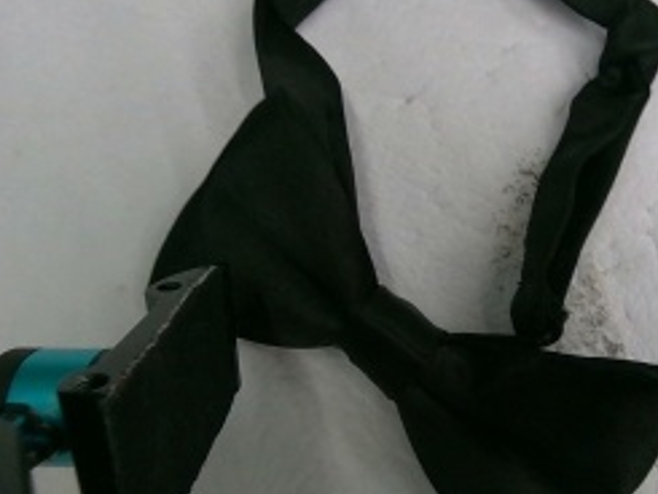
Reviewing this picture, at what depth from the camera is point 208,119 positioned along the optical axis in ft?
0.418

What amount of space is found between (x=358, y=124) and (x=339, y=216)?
0.112 ft

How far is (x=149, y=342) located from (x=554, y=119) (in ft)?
0.334

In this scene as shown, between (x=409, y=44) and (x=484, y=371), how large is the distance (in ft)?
0.247

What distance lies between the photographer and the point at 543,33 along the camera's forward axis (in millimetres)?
133

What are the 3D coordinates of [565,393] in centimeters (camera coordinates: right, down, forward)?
(4.0, 2.5, 9.5)

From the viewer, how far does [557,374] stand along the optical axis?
3.73 inches

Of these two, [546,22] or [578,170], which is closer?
[578,170]

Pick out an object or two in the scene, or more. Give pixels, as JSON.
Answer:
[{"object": "black bow tie", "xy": [414, 342]}]

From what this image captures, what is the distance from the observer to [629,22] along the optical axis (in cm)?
12.4

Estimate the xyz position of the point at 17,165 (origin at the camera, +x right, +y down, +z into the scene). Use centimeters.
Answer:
(-6.2, -1.6, 12.4)

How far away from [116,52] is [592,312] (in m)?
0.116

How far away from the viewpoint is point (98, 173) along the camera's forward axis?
4.90 inches

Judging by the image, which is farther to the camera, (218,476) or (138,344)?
(218,476)

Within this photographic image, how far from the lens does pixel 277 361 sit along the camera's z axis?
11.7 centimetres

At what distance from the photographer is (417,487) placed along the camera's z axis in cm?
11.2

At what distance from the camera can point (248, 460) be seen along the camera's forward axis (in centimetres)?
11.3

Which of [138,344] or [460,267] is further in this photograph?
[460,267]
